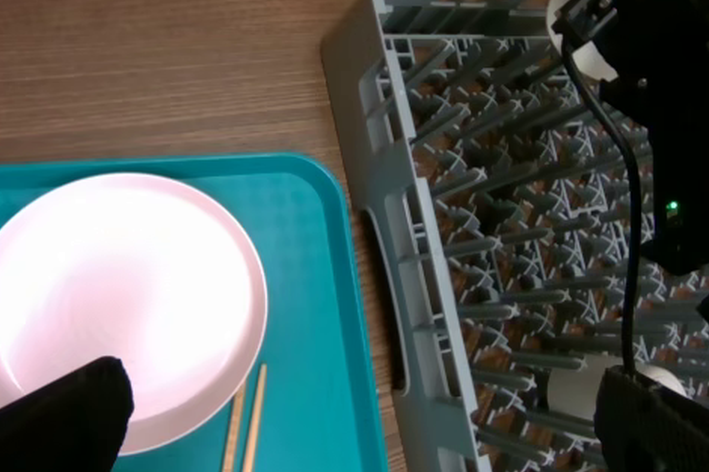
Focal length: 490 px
Judging by the camera view, is the pale pink plate at <116, 275> farther away than 17 cm from the gripper's fingertips, straight-line? True or false? True
Assess: does a 51 cm forward motion of the gripper take the fingertips past the grey dish rack at <533, 239>? True or false? True
gripper needs to avoid the grey dish rack at <533, 239> — move left or right? Left
